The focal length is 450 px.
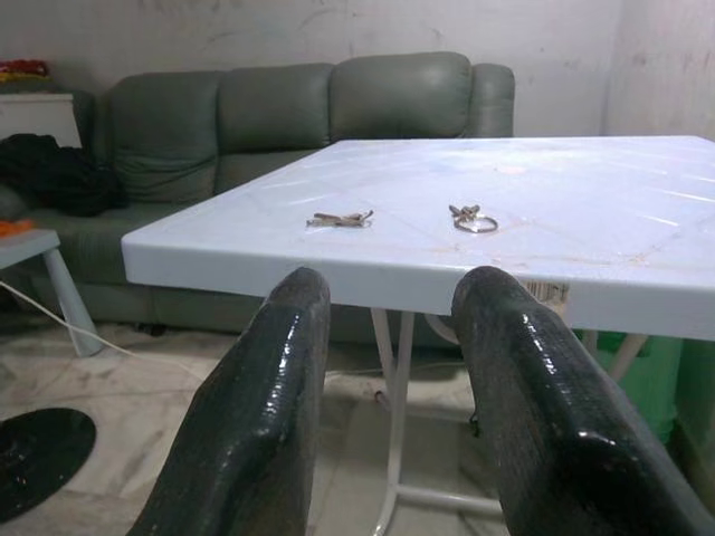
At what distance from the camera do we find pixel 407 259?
352 millimetres

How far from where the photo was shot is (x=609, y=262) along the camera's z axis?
33.8 centimetres

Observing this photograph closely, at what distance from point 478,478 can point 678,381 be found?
47.3 centimetres

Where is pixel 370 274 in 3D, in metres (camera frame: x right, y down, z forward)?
(0.011, 0.009, 0.359)

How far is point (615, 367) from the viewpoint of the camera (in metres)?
0.709

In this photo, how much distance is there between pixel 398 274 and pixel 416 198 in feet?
0.636

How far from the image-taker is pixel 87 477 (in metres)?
1.091

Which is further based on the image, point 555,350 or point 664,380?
point 664,380

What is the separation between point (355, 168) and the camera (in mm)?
738

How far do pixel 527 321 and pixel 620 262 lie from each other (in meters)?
0.315

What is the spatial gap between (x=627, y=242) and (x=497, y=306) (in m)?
0.351

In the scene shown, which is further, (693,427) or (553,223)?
(693,427)

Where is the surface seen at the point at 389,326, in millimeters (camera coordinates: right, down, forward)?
(62, 123, 865)

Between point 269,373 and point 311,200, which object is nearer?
point 269,373

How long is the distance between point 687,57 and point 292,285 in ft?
4.907

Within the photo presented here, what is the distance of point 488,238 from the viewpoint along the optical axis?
389 millimetres

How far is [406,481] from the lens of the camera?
1.028 meters

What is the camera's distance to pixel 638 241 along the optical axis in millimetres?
372

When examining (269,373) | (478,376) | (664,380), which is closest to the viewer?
(269,373)

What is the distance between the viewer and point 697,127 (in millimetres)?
1113

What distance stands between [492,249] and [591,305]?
0.273 ft

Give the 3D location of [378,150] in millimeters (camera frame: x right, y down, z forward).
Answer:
(42, -220, 897)

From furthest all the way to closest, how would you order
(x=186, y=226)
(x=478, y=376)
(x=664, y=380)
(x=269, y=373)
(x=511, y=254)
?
(x=664, y=380) → (x=186, y=226) → (x=511, y=254) → (x=478, y=376) → (x=269, y=373)
